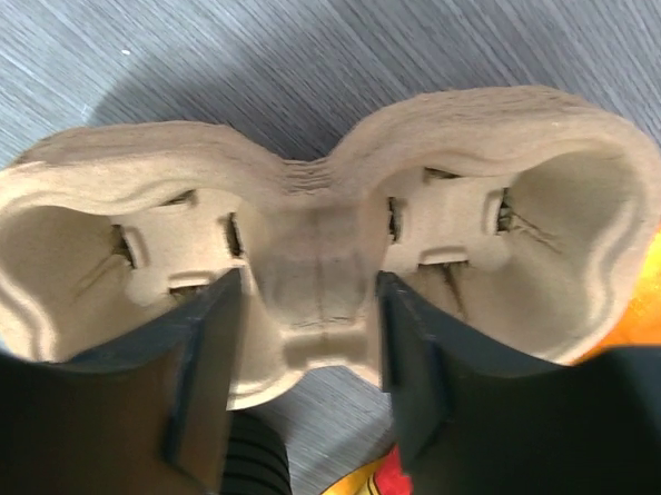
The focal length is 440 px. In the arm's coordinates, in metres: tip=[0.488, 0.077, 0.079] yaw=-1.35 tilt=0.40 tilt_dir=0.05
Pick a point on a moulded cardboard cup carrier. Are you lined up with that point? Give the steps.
Moulded cardboard cup carrier: pixel (316, 239)
Where the gripper would land: (309, 280)
Gap right in the picture ~ 0.001 m
Gap up in the picture ~ 0.021 m
Picture right, in the arm's axes = (cos(yaw), sin(yaw)) = (cos(-1.35), sin(-1.35)) = (0.219, -0.976)
Picture up, in the arm's axes = (-sin(yaw), cos(yaw)) = (0.976, 0.219)
Move = gap right * picture right + gap up * picture up = 0.001 * (0.219, -0.976) + 0.021 * (0.976, 0.219) = (0.021, 0.004) m
Target = tip + move = (0.488, 0.077) + (0.021, 0.004) = (0.509, 0.081) m
Length of the move = sqrt(0.021**2 + 0.004**2) = 0.021 m
Lined up (within 0.02 m)? 0.021 >= 0.02, so no
